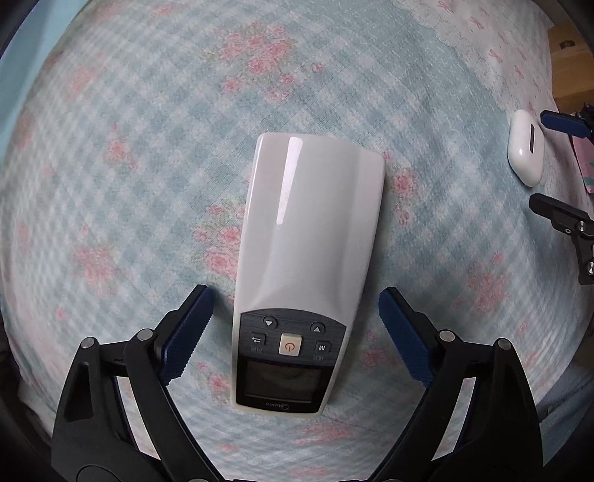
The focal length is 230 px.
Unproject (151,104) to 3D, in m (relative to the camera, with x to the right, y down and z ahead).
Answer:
(-0.072, -0.061, 0.085)

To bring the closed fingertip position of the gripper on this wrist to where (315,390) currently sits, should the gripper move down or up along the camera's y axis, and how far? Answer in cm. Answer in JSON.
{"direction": "down", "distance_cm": 4.1}

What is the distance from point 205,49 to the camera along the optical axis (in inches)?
3.24

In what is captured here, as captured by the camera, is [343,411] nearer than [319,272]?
No

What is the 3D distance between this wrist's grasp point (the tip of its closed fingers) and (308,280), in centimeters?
5.4

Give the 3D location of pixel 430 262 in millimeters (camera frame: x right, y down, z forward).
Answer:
(65, 18, 98)

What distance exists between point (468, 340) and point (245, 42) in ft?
0.70

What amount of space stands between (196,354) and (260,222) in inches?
3.27

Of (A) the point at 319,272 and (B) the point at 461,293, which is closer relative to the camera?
(A) the point at 319,272

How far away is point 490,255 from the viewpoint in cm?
9.9

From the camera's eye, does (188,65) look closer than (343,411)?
Yes

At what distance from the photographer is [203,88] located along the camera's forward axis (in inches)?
3.35

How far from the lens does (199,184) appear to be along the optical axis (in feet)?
0.29

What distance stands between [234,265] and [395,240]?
0.234ft

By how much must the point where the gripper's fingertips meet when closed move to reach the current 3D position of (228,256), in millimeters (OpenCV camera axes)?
(-29, -22, -37)

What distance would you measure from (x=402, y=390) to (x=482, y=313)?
71mm

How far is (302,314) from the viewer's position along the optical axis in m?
0.08

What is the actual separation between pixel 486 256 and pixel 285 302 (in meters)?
0.12

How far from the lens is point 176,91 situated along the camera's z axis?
85mm

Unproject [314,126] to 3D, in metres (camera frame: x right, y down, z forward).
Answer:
(0.007, -0.042, 0.089)

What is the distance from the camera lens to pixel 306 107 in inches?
3.46

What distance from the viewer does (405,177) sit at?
9.3 cm

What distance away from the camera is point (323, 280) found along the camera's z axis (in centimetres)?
7.9

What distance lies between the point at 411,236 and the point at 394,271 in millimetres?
18

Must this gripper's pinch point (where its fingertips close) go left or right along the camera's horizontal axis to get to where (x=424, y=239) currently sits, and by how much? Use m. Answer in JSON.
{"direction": "right", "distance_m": 0.060}
